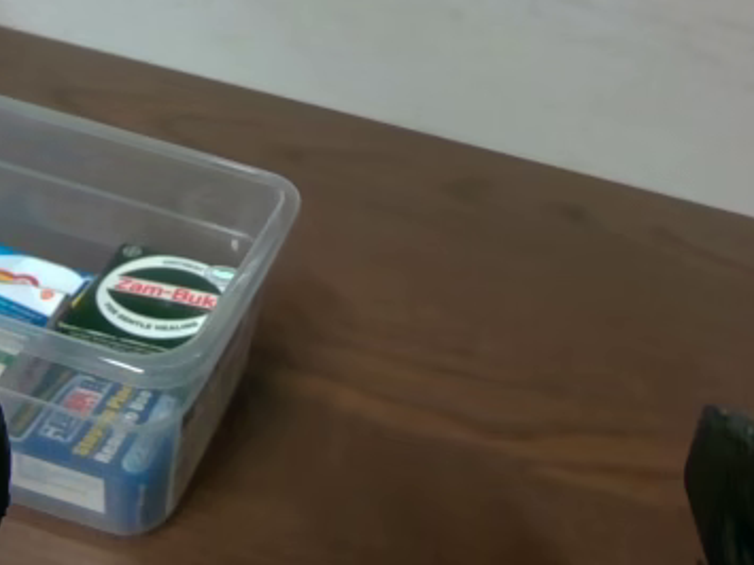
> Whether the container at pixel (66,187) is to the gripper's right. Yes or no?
No
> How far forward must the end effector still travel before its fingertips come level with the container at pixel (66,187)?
Approx. 24.1 cm.
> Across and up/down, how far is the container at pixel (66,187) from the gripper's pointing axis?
Left by 14.0 cm and down by 6.3 cm.
